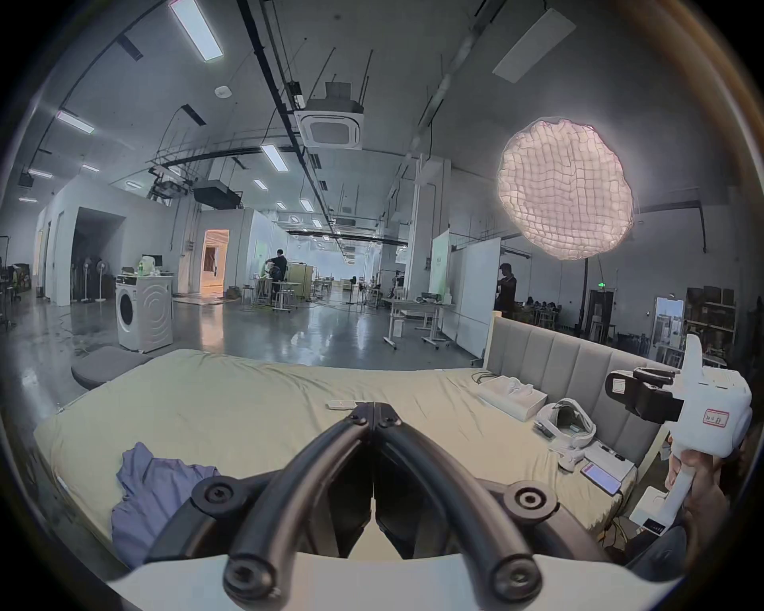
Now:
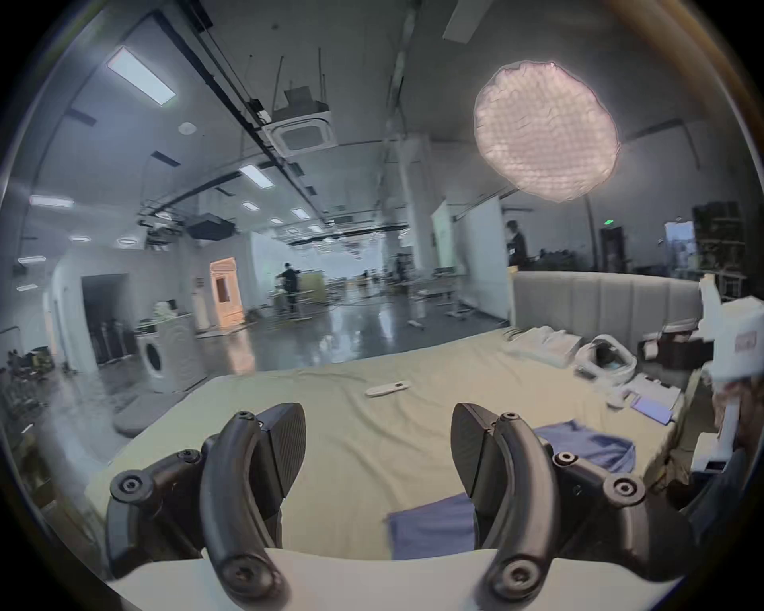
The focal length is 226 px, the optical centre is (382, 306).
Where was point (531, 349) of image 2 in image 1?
[496, 396]
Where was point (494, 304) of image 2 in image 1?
[471, 340]
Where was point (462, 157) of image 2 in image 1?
[477, 191]
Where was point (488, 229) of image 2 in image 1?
[483, 267]
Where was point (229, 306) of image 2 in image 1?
[212, 277]
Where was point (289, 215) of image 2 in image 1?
[295, 203]
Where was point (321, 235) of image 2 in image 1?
[321, 231]
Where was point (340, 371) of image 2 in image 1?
[304, 375]
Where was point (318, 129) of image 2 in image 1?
[347, 128]
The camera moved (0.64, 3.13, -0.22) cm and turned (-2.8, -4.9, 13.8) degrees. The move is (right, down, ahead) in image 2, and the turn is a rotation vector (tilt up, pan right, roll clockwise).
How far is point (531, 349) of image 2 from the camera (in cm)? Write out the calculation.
Same point in image 1: (496, 396)
Lens distortion: too large to triangulate
Depth ≈ 84.1 cm
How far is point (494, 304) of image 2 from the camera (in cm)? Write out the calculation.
Same point in image 1: (471, 340)
Lens distortion: too large to triangulate
Depth ≈ 324.6 cm
